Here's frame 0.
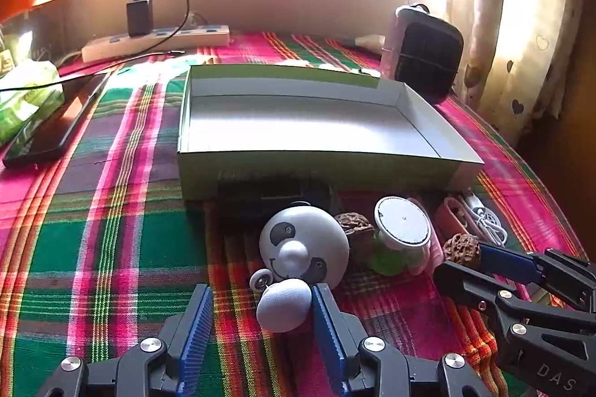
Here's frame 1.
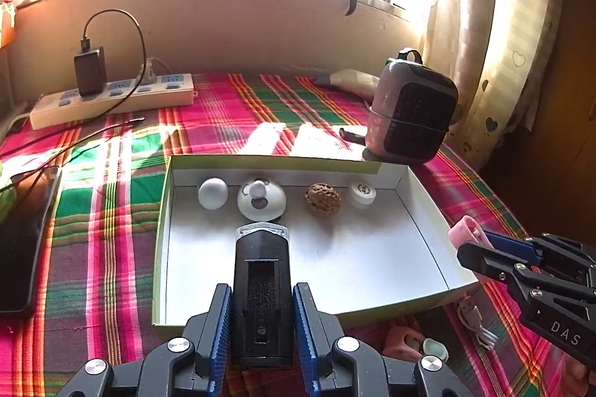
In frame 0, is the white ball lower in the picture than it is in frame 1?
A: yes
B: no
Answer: A
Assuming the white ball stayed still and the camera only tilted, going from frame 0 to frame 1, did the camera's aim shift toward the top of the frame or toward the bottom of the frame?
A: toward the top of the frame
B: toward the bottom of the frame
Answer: B
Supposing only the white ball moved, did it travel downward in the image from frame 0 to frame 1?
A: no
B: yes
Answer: A
